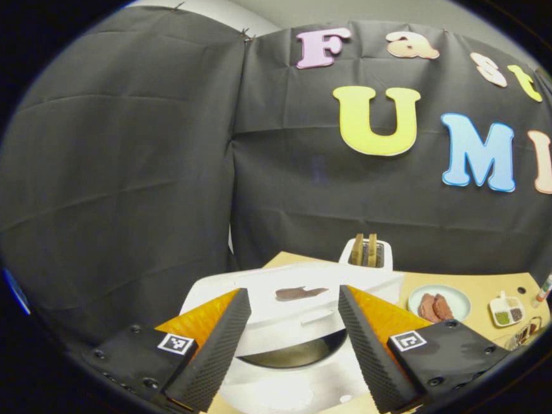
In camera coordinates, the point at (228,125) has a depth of 36.5 inches.
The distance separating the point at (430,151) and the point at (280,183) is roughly 24.7 inches.
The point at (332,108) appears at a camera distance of 27.1 inches.
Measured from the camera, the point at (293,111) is 30.7 inches away.
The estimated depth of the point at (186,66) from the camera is 24.8 inches.
